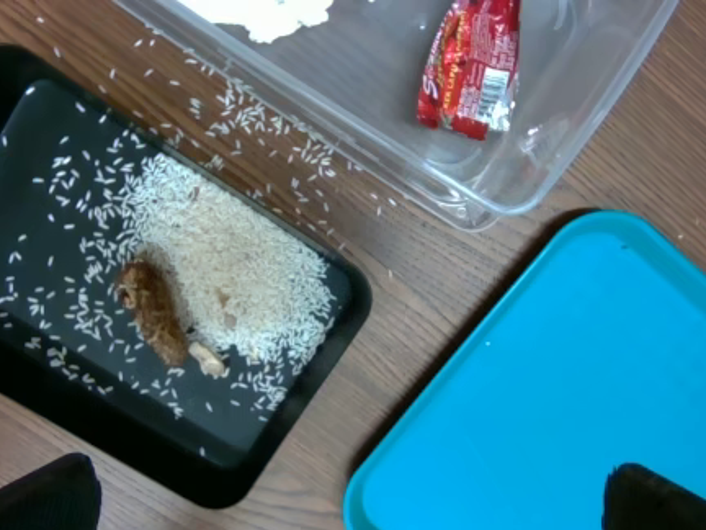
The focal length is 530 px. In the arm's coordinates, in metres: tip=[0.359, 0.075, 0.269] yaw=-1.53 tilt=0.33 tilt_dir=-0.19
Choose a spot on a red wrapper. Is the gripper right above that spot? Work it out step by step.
Red wrapper: pixel (471, 67)
Going straight down, the gripper lands at: (324, 293)
Offset right in the picture ≈ 0.088 m
Offset up in the picture ≈ 0.143 m
Picture right, in the arm's axes = (cos(yaw), sin(yaw)) = (cos(-1.53), sin(-1.53)) = (0.041, -0.999)
Picture up, in the arm's axes = (-sin(yaw), cos(yaw)) = (0.999, 0.041)
Move = offset right · picture right + offset up · picture up = 0.088 · (0.041, -0.999) + 0.143 · (0.999, 0.041) = (0.146, -0.082) m
Goal = tip + move = (0.359, 0.075) + (0.146, -0.082) = (0.505, -0.007) m
Distance to move = √(0.146² + (-0.082)²) = 0.167 m
Lined up (within 0.02 m)? 0.167 ≥ 0.02, so no
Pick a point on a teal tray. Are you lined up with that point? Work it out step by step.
Teal tray: pixel (616, 368)
Going straight down, the gripper lands at: (324, 293)
Offset right in the picture ≈ 0.213 m
Offset up in the picture ≈ -0.054 m
Picture right, in the arm's axes = (cos(yaw), sin(yaw)) = (cos(-1.53), sin(-1.53)) = (0.041, -0.999)
Picture up, in the arm's axes = (-sin(yaw), cos(yaw)) = (0.999, 0.041)
Move = offset right · picture right + offset up · picture up = 0.213 · (0.041, -0.999) + (-0.054) · (0.999, 0.041) = (-0.045, -0.215) m
Goal = tip + move = (0.359, 0.075) + (-0.045, -0.215) = (0.314, -0.140) m
Distance to move = √((-0.045)² + (-0.215)²) = 0.220 m
Lined up (within 0.02 m)? 0.220 ≥ 0.02, so no
